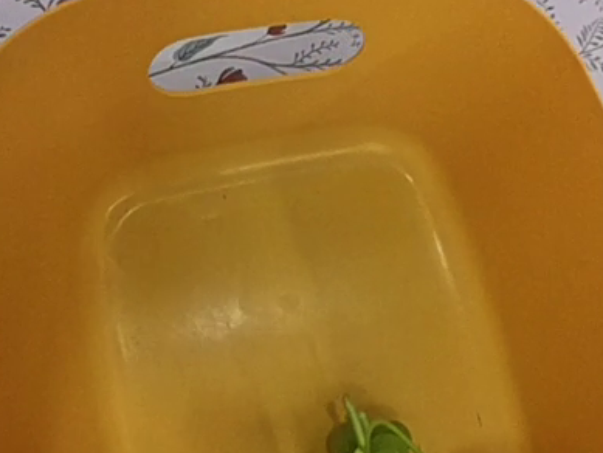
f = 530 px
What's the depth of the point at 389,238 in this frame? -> about 25.3 cm
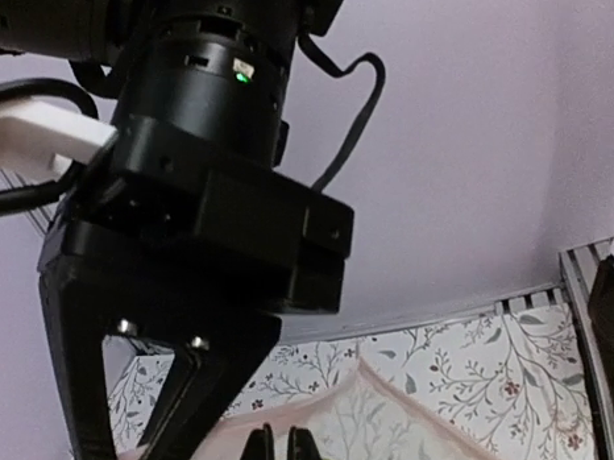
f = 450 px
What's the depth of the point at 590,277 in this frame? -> about 46.8 cm
